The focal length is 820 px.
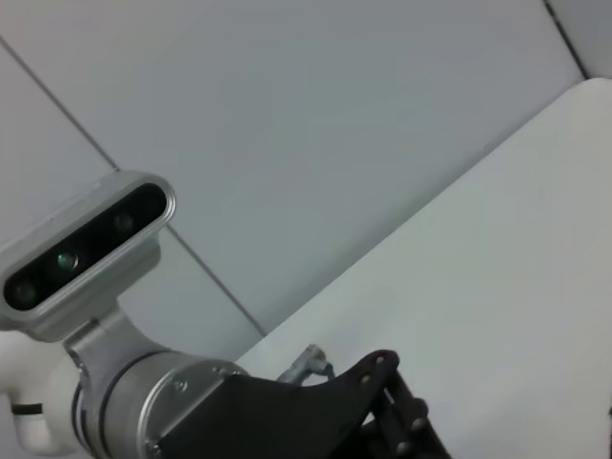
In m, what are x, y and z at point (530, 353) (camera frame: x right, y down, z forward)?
(0.149, 0.082, 0.551)

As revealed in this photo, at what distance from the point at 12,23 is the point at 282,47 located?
21.9cm

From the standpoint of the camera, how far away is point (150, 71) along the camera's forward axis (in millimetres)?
696

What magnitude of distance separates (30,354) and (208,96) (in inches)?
14.12

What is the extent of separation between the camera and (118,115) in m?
0.700

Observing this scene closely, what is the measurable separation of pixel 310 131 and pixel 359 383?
20.11 inches

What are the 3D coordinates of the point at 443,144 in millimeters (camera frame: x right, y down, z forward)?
(132, -82, 792)

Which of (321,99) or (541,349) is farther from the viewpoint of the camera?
(321,99)

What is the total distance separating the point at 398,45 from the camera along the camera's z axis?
747 millimetres

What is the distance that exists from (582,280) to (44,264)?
1.307ft

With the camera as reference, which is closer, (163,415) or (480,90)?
(163,415)

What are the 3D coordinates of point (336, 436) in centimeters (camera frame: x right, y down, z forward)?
(0.9, 6.1, 24.7)

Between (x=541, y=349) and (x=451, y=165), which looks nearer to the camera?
(x=541, y=349)

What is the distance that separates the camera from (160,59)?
27.37 inches

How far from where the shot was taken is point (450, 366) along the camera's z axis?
0.591 metres

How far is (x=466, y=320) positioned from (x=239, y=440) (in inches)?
14.81

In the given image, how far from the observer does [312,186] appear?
770mm

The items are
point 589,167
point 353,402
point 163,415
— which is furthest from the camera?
point 589,167

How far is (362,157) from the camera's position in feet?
2.542

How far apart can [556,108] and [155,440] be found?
0.603m

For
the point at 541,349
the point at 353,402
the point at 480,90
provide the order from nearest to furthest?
the point at 353,402, the point at 541,349, the point at 480,90

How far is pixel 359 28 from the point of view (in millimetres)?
733

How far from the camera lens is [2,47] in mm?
659
